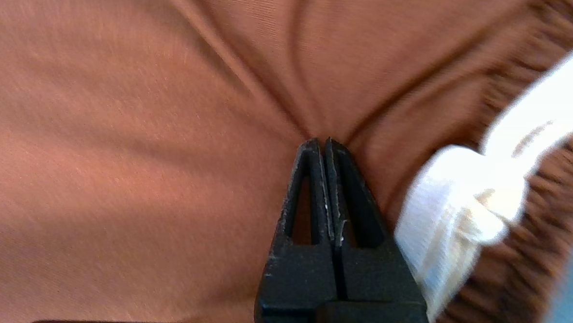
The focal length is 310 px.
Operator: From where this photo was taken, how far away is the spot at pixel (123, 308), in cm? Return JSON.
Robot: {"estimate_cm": 13.5}
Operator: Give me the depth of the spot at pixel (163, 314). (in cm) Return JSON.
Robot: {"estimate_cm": 13.4}
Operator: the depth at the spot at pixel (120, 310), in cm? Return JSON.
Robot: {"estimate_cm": 13.5}
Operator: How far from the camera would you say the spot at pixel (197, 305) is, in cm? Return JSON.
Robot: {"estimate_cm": 13.5}
